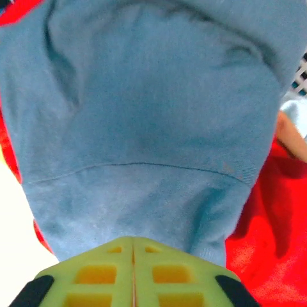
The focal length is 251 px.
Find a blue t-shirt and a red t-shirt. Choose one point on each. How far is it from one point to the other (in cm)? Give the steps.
Blue t-shirt: at (141, 109), depth ≈ 14.5 cm
Red t-shirt: at (282, 237), depth ≈ 12.2 cm
Offset in the image plane ≈ 9.6 cm
Depth offset = 14.5 - 12.2 = 2.3 cm
Total distance = sqrt(offset in the image plane^2 + depth offset^2) = sqrt(9.6^2 + 2.3^2) = 9.9 cm
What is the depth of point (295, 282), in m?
0.12
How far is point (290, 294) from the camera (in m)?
0.12
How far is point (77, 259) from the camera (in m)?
0.07
